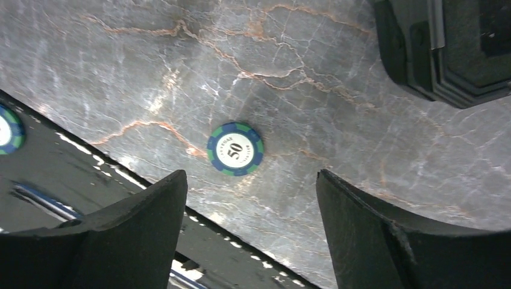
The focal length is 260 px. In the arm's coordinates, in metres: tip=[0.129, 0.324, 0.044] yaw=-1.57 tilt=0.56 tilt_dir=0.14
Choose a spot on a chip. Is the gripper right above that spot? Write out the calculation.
Chip: pixel (235, 142)
Spot straight below the gripper: (256, 152)
Offset right in the image ≈ -0.014 m
Offset up in the image ≈ 0.007 m
Image right, in the arm's axes = (cos(yaw), sin(yaw)) = (cos(-1.57), sin(-1.57)) = (0.001, -1.000)
Image up, in the arm's axes = (-sin(yaw), cos(yaw)) = (1.000, 0.001)
Move = offset right × image right + offset up × image up = -0.014 × (0.001, -1.000) + 0.007 × (1.000, 0.001) = (0.007, 0.014) m
Target = tip + move = (0.129, 0.324) + (0.007, 0.014) = (0.136, 0.338) m
Length of the move = √(0.007² + 0.014²) = 0.016 m
Lined up (within 0.02 m)? 0.016 < 0.02, so yes
